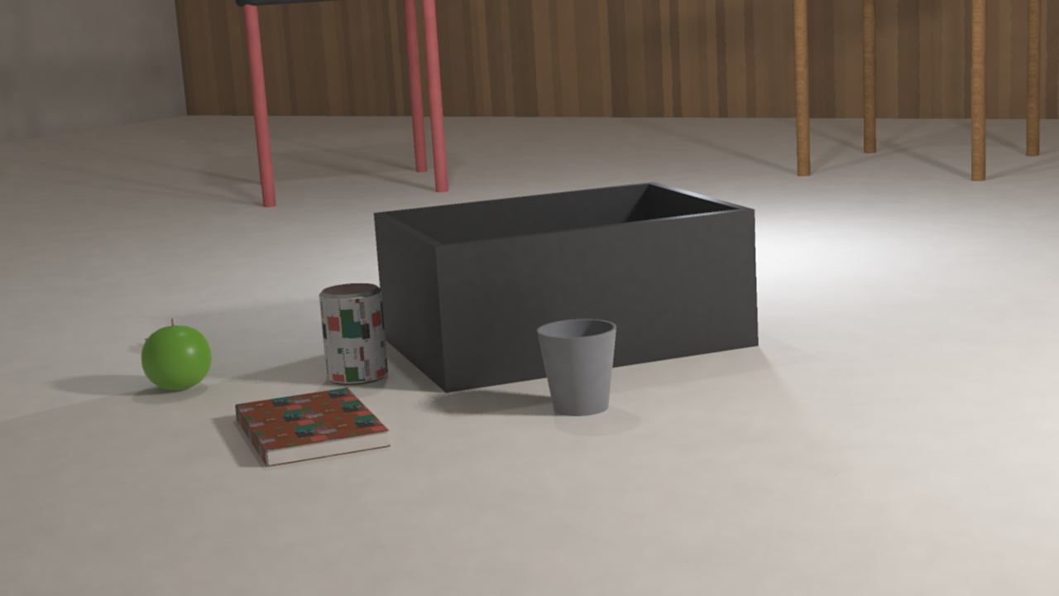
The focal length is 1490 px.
[INFO] line length the cup at (578, 364) to the can at (353, 334): 0.3 metres.
[INFO] depth at the cup at (578, 364): 1.6 metres.
[INFO] farther one between the point at (372, 419) and the point at (466, 215): The point at (466, 215).
[INFO] the can at (353, 334) distance to camera: 1.7 metres.
